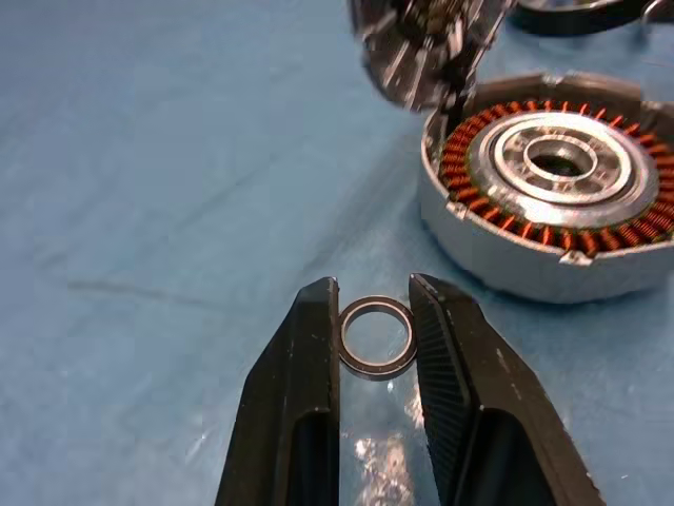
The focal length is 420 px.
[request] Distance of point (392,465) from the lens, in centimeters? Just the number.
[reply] 10.7
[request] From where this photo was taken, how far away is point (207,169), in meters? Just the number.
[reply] 0.181
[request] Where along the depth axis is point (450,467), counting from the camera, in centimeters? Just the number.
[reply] 6.6
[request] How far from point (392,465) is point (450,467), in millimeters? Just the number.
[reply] 46
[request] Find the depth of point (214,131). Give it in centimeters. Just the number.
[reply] 19.6
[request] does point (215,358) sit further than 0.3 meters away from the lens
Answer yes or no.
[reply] No
